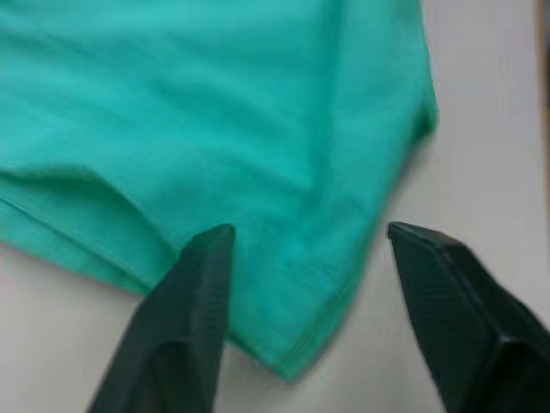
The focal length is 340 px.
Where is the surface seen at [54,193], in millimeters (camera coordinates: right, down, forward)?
(-71, -4, 107)

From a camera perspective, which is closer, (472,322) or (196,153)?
(472,322)

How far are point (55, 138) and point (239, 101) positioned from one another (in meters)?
0.063

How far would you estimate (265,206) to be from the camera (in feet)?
0.346

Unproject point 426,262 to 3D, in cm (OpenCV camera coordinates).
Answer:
(3.4, 1.3, 7.7)

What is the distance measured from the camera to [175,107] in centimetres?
11.5

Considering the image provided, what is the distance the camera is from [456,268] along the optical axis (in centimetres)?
6.7

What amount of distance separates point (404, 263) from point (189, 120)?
80 mm

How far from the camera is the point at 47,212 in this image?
10.6 cm

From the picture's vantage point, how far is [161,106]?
0.380ft

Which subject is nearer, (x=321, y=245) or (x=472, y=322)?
(x=472, y=322)

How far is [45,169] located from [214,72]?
63 mm

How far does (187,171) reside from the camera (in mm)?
102

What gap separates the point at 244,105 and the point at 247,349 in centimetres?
7.7

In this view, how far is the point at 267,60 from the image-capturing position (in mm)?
120

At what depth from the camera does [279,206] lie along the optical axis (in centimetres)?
10.6

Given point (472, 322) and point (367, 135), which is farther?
point (367, 135)

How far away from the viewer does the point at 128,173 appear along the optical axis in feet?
0.333

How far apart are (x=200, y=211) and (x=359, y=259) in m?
0.050

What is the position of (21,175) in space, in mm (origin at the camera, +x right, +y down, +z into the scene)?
(-82, -10, 108)

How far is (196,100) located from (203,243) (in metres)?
0.060
